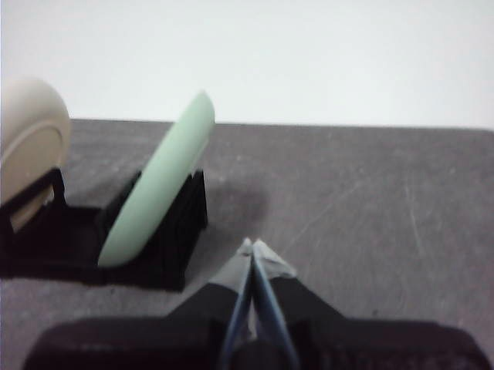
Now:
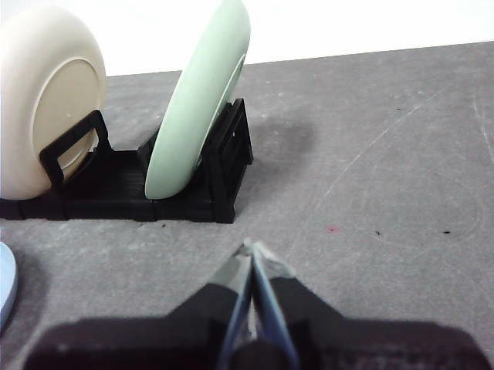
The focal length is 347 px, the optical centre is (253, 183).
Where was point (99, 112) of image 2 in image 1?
[58, 169]
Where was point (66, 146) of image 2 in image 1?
[21, 204]
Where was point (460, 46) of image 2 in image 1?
[398, 129]
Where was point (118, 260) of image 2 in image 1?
hidden
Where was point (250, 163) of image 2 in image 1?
[204, 229]
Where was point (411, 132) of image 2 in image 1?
[351, 209]
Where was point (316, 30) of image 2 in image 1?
[275, 101]
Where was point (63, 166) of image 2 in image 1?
[14, 222]
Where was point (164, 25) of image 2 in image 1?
[132, 79]
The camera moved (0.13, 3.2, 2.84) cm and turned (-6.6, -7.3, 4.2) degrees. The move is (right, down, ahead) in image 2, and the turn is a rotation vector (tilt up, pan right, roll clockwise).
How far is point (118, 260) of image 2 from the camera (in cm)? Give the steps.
Same point in image 1: hidden, so can't triangulate
Depth by eye ≈ 30.7 cm
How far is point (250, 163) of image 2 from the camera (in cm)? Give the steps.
Same point in image 1: (204, 229)
Lens distortion: small
With the camera's turn undone = (204, 229) rotated by (6.6, 7.3, -4.2) degrees = (251, 190)
Disparity in y = 190 - 163 = 27 px
Pixels from centre = 190 - 183 = 7 px
Depth = (focal length * move down - pixels from centre * move ahead) / disparity = (347 * 3.2 - 7 * 2.84) / 27 = (1110.4 - 19.88) / 27 = 1090.52 / 27 = 40.4 cm
